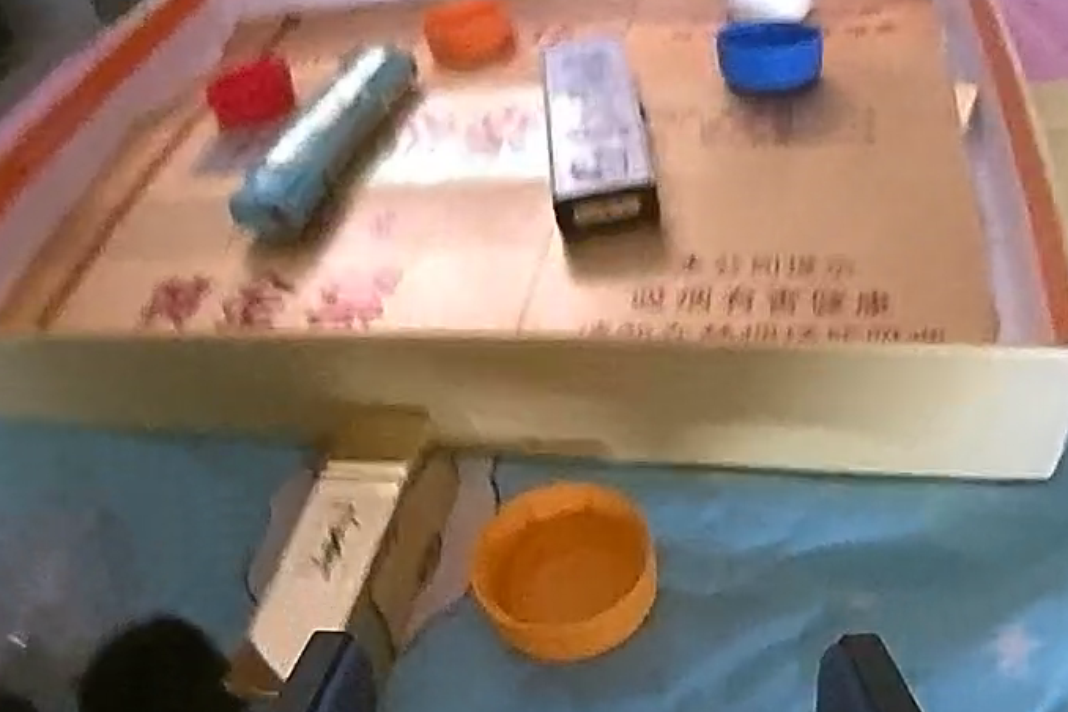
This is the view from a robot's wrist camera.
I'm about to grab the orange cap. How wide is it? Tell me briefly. The width of the orange cap is 3.2 cm.
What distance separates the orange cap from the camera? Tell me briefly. The distance between the lens and the orange cap is 16.3 cm.
